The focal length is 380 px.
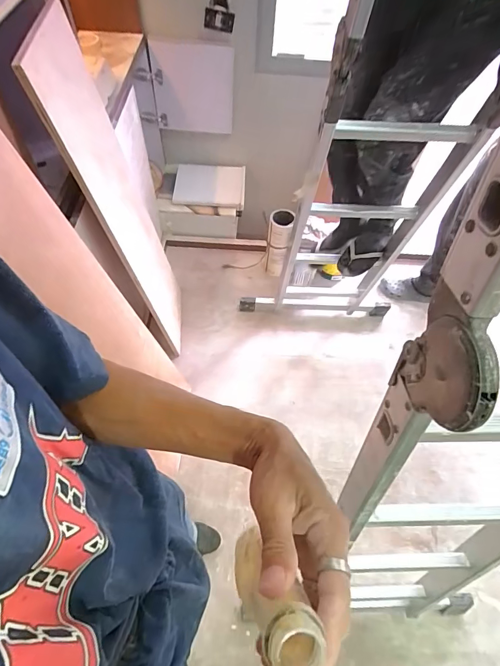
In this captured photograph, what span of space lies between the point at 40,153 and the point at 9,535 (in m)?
1.089

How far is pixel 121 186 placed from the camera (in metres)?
1.221

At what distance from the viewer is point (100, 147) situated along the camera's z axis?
1.028 meters

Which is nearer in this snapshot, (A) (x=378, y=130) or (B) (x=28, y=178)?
(B) (x=28, y=178)

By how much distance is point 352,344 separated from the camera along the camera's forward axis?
1.690m

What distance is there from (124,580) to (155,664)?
0.355 feet

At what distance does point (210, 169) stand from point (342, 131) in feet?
4.895

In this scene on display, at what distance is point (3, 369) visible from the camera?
0.248m

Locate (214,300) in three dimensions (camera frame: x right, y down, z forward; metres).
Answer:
(-0.177, -0.161, 1.902)

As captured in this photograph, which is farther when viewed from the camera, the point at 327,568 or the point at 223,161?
the point at 223,161

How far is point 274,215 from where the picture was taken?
175.1cm

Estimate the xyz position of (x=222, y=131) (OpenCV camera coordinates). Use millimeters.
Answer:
(-147, -1071, 2026)

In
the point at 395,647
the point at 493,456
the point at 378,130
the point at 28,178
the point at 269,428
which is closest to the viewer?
the point at 269,428

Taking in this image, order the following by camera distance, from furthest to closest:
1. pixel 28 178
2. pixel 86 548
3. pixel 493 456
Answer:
pixel 493 456
pixel 28 178
pixel 86 548

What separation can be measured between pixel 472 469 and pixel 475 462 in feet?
0.191

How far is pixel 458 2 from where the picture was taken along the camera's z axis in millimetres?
613

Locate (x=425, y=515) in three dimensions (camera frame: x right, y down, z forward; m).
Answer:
(0.289, 0.300, 0.627)

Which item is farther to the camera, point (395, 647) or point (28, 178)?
point (395, 647)

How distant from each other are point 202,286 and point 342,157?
1.138 metres

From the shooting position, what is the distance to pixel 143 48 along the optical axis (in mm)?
1648

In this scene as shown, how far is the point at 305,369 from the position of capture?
1.593 m

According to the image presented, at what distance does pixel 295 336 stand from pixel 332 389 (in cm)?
27.7

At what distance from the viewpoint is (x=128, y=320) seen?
1.027 m
